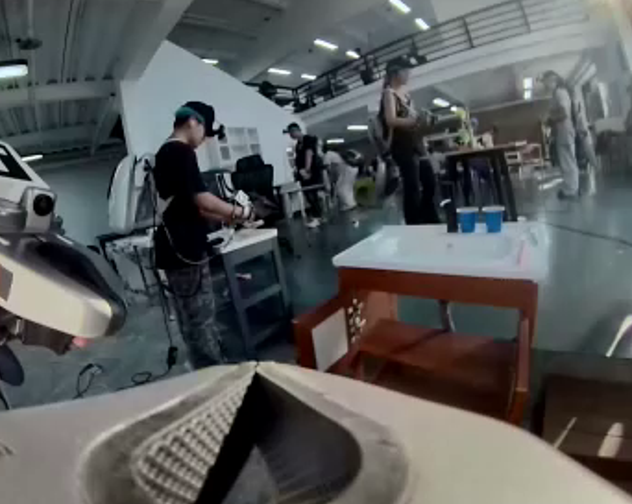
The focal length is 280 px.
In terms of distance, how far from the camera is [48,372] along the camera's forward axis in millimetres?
1486

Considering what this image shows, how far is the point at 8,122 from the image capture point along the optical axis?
2171 millimetres

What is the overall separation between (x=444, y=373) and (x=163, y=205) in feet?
4.089

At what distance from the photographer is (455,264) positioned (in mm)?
714

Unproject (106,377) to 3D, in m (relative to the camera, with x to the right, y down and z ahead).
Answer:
(-1.399, 0.919, 1.516)

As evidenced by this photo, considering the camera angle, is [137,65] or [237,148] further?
[237,148]

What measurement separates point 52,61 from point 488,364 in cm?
396.6

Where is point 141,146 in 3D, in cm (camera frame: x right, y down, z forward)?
(-197.3, -120.2, 263.4)

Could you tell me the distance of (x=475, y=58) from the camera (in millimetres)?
4648

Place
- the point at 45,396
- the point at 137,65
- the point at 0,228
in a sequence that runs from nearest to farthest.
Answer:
the point at 0,228 → the point at 45,396 → the point at 137,65

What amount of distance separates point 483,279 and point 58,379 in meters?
2.531

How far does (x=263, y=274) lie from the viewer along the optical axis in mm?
1870

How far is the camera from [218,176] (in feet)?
9.614

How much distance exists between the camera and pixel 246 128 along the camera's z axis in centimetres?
451.9

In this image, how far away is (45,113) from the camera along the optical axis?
2471mm

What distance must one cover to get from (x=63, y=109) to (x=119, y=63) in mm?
1508

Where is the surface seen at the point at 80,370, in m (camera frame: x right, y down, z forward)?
(-1.709, 0.951, 1.564)

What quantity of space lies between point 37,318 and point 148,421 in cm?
11.1

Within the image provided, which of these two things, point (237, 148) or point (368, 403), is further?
point (237, 148)

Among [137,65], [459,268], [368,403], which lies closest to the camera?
[368,403]

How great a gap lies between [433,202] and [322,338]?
1925 mm

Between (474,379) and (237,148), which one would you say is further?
(237,148)

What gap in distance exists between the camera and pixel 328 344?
88.3 cm
